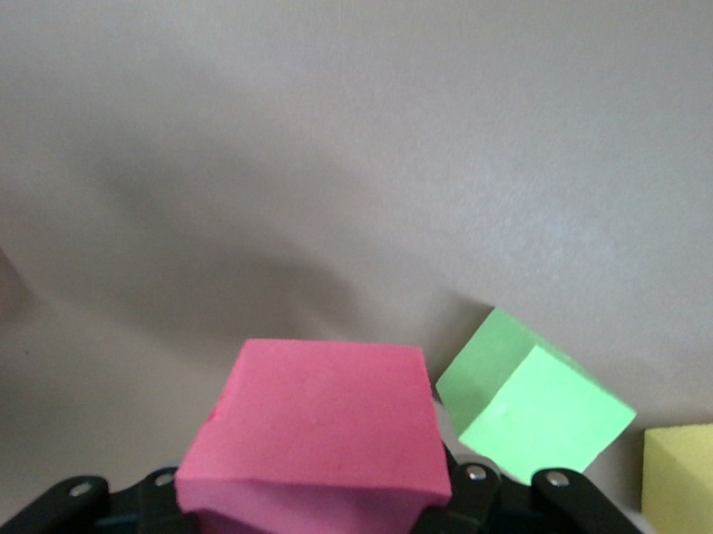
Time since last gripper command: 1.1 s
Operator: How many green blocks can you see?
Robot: I can see one green block.
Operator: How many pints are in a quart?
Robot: Two pints
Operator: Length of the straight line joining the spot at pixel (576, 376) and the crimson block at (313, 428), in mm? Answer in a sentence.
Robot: The spot at pixel (576, 376) and the crimson block at (313, 428) are 138 mm apart.
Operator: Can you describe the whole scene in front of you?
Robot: A pink block sits at the bottom of the view, by the black fingers of your gripper. To its right are a tilted green block and a yellow block that is cut off by the edge of the view. The surface behind them is plain pale grey, with soft shadows across it.
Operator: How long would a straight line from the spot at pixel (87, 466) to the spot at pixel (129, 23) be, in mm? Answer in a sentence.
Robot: The vector from the spot at pixel (87, 466) to the spot at pixel (129, 23) has a length of 263 mm.
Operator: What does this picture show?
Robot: It shows a pink block at your black gripper, with a green block and part of a yellow block nearby on a plain pale grey surface.
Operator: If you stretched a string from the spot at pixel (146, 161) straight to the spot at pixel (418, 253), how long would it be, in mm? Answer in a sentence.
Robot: Going straight from the spot at pixel (146, 161) to the spot at pixel (418, 253) covers 156 mm.
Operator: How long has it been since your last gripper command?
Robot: It has been 1.1 s since the last gripper command.
